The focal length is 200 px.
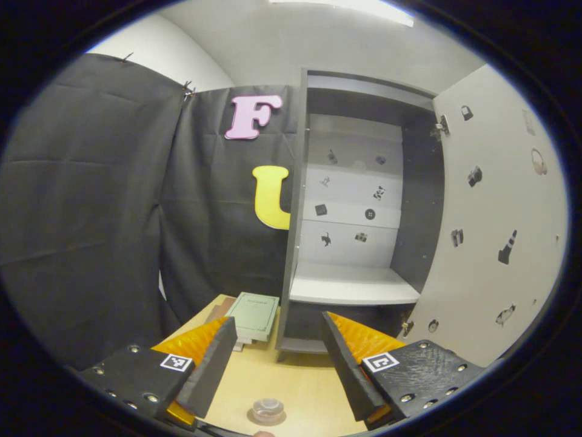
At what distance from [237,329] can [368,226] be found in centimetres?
63.1

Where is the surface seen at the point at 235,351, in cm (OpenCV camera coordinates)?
(-19.6, 56.0, 53.7)

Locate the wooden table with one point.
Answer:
(288, 382)

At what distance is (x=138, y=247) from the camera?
743 mm

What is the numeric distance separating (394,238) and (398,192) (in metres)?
0.204

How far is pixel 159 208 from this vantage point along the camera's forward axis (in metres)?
0.907

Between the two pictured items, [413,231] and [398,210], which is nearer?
[413,231]

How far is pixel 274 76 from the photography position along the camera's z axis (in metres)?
1.933

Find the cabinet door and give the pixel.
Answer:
(498,230)

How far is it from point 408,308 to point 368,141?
0.679 m

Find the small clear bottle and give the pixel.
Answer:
[268,408]

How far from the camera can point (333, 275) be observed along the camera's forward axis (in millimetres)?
597

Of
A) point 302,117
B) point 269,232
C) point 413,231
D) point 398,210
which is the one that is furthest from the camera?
point 269,232

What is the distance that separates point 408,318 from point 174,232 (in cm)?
113.8

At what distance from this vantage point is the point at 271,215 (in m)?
0.888

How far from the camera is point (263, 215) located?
89.3 centimetres

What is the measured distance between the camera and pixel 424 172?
0.488m

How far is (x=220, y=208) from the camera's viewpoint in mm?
914

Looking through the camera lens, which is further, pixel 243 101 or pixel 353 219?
pixel 243 101

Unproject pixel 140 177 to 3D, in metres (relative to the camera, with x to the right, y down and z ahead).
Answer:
(-0.767, -0.245, 0.751)
